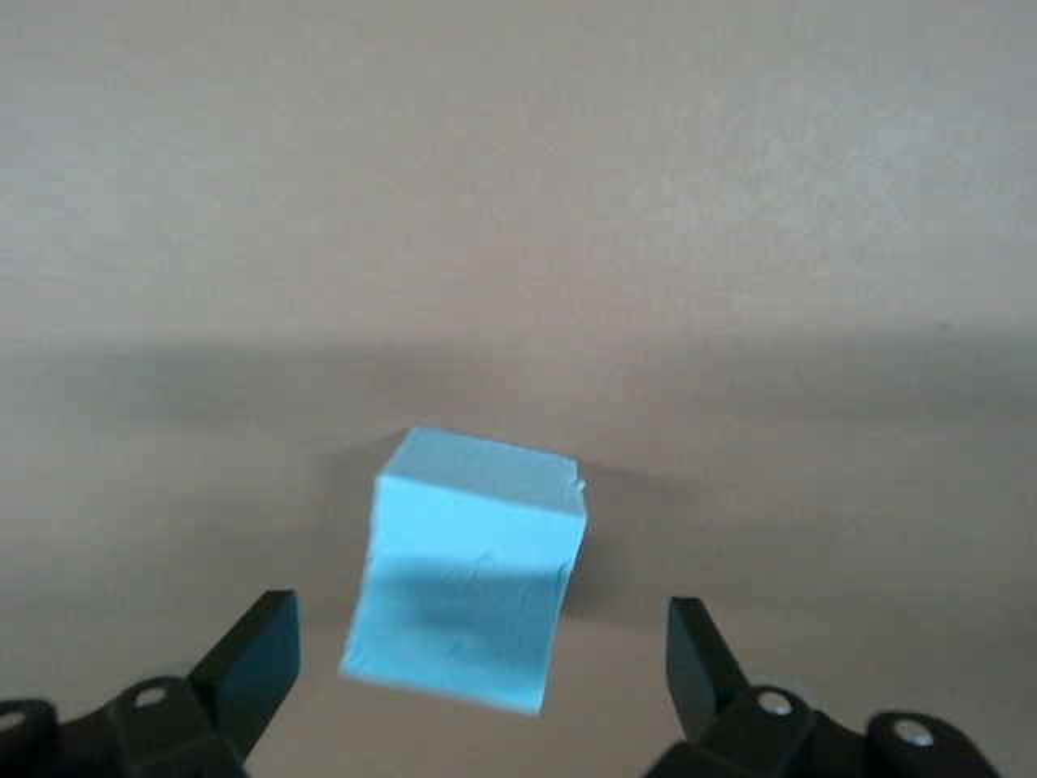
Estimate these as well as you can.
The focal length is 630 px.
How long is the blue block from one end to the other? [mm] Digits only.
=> 80
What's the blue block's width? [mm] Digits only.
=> 56
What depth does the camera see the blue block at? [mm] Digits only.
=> 173
